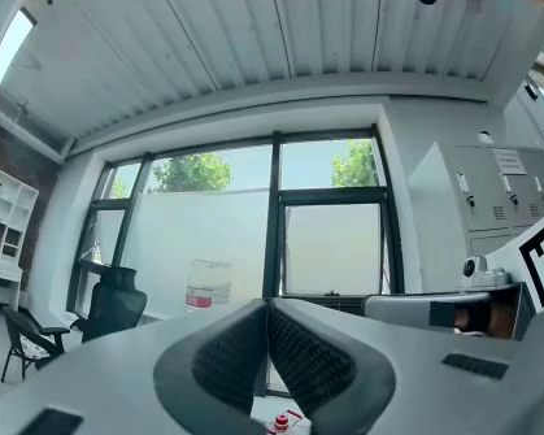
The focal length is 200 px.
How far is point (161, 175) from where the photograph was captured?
229.6 centimetres

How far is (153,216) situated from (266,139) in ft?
5.220

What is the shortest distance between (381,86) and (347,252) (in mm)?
1567

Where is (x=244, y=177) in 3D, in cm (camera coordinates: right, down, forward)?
(-28.7, -42.3, 201.9)

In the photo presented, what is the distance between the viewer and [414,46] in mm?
1180

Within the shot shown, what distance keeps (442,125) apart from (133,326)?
9.954 feet

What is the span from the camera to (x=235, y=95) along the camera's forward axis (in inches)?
69.02

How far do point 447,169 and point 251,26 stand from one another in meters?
1.732

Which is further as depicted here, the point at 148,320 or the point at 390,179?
the point at 148,320

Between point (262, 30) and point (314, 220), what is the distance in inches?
67.70

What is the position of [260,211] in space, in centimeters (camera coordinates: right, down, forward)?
(-11.1, -6.1, 185.7)

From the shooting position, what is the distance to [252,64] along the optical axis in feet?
5.066

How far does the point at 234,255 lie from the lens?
5.876ft

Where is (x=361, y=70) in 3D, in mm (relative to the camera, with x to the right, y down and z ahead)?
(891, -1424, 1537)

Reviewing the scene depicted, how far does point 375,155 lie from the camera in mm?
1747

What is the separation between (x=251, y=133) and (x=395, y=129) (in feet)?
4.696

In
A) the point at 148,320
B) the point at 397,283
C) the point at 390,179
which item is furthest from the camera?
the point at 148,320

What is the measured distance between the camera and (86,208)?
2.352 metres

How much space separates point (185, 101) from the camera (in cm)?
191.2

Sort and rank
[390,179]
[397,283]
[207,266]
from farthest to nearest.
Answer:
[390,179] > [397,283] > [207,266]

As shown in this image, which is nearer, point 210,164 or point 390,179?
point 390,179

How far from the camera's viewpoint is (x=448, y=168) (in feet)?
2.500
